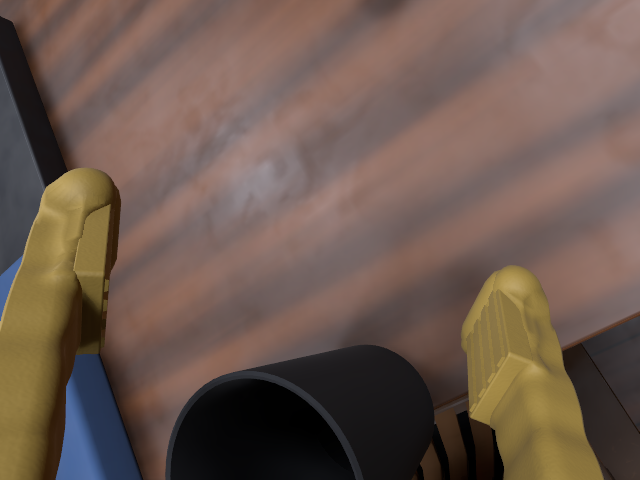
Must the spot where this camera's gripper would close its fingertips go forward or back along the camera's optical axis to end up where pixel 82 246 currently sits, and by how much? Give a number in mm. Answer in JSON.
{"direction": "back", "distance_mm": 39}

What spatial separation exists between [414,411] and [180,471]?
0.081 meters

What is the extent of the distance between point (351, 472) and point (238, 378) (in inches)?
3.87

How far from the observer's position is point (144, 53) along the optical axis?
28.6 centimetres

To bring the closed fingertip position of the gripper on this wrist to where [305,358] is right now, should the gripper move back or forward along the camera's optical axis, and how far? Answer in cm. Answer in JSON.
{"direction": "forward", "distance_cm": 2.5}

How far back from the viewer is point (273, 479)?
0.585 feet

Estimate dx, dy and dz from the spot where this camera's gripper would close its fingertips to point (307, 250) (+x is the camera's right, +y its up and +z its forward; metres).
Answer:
(-0.002, 0.001, 0.093)

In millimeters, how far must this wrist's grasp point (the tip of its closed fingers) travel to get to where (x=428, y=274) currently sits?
84

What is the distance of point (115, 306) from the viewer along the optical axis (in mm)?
285

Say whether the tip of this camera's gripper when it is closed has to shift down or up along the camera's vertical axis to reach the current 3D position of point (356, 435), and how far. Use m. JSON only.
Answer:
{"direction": "down", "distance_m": 0.045}

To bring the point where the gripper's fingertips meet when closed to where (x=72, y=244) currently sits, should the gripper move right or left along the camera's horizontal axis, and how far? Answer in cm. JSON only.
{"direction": "left", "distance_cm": 4.6}

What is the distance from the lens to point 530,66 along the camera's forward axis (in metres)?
0.188

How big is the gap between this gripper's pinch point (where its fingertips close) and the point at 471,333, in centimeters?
5.2

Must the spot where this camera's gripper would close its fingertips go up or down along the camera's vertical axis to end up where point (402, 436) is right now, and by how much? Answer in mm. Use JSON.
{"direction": "down", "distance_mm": 56}

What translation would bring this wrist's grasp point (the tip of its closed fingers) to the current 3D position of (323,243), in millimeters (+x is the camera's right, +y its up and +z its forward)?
(5, 4, 90)

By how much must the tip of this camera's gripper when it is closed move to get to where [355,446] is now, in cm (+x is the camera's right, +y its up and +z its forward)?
(1.3, -4.6, -1.5)

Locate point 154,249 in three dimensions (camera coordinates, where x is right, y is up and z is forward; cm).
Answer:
(-9.5, -0.5, 27.4)

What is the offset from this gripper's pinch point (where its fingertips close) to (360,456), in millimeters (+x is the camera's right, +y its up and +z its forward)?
(14, -48, -16)

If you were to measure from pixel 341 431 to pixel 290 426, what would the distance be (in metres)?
0.087

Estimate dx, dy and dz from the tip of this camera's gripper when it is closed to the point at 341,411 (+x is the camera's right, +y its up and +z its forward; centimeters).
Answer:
(0.9, -4.0, -0.9)
